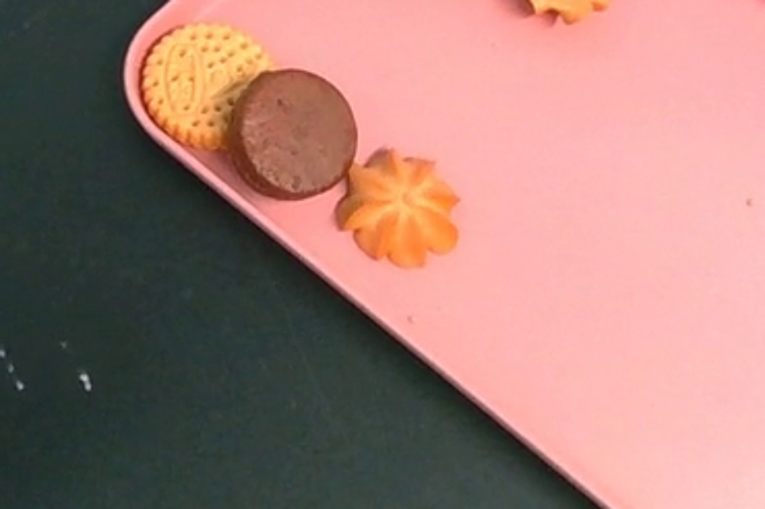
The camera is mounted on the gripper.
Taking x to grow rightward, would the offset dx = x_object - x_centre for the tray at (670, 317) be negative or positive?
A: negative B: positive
B
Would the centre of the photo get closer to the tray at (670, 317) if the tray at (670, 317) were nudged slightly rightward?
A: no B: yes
A
